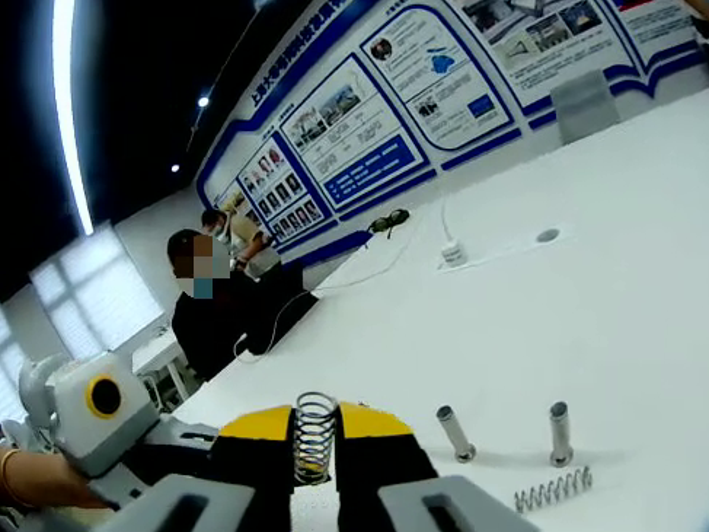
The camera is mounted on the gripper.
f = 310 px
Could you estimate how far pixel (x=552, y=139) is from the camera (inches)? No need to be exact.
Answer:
About 63 in.
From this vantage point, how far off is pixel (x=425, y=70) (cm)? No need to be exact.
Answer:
About 181 cm.
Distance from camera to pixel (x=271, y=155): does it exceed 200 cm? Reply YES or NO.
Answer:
YES.
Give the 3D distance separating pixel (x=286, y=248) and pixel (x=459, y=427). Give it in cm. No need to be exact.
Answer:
About 391 cm.
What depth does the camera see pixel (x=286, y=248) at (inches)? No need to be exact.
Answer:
About 156 in.
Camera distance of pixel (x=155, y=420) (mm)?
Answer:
About 158 mm.
